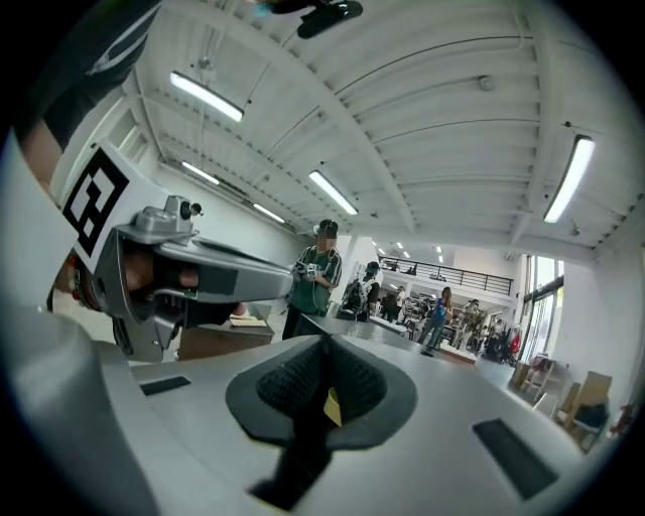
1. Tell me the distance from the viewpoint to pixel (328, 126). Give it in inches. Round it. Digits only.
70
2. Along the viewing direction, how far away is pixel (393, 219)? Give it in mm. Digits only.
3620
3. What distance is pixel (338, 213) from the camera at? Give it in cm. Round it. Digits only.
446
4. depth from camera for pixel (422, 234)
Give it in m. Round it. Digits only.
3.31
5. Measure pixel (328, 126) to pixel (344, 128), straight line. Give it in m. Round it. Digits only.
0.37
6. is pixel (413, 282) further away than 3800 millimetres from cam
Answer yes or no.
Yes
